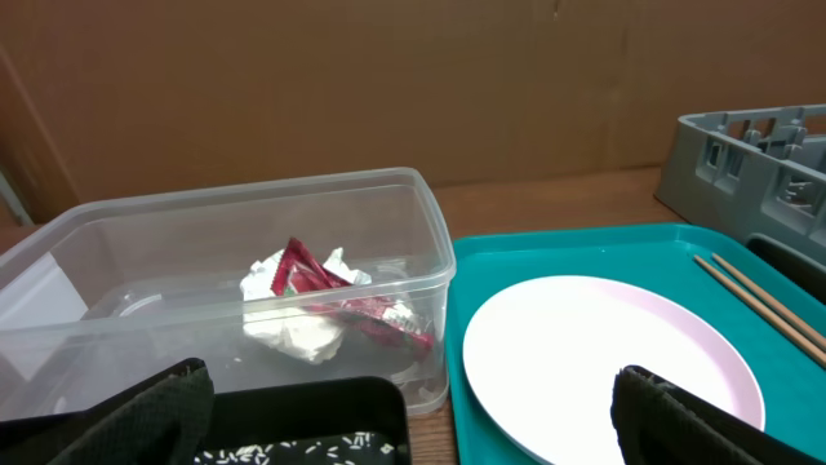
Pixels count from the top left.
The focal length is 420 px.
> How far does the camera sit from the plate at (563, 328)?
About 33.5 cm.
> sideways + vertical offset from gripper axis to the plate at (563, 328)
Right 12.0 cm / down 14.4 cm.
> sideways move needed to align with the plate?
Right 12.0 cm.
